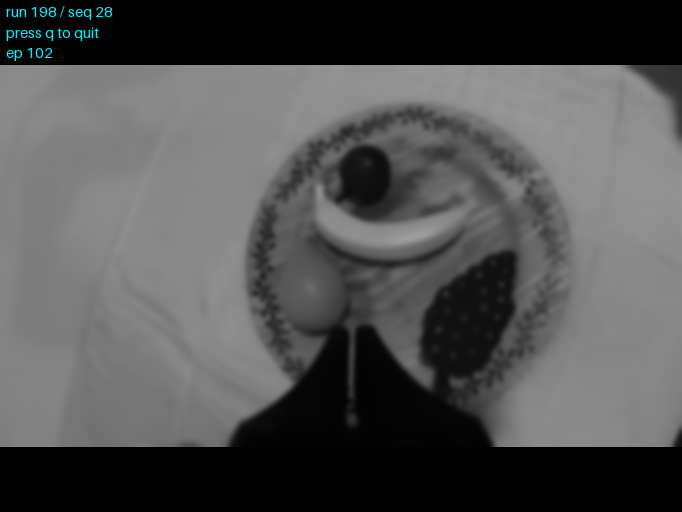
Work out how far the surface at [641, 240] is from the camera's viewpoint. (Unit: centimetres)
30.8 cm.
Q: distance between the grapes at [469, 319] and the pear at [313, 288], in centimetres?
13.4 cm.
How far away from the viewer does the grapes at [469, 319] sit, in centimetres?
30.0 cm.
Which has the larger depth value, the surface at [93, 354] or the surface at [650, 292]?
The surface at [93, 354].
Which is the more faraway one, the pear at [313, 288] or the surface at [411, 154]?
The surface at [411, 154].
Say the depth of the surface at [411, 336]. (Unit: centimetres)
36.0 cm.
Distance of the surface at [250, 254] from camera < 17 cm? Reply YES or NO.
NO.
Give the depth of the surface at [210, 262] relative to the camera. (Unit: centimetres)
44.7 cm.
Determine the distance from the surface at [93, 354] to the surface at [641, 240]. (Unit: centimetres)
70.3 cm.
